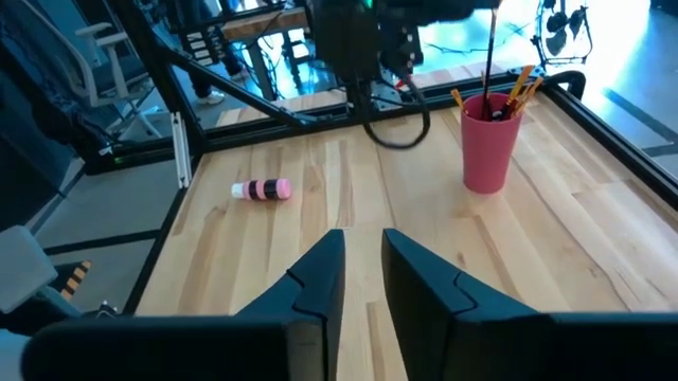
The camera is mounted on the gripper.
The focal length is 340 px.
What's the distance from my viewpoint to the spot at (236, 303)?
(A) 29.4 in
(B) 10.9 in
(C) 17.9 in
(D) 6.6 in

C

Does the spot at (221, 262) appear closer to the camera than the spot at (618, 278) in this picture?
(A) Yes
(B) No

B

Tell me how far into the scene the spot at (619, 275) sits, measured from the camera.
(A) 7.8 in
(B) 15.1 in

B

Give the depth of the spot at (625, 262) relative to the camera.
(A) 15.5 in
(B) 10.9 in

A

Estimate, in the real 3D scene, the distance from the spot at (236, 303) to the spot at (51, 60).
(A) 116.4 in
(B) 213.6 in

A

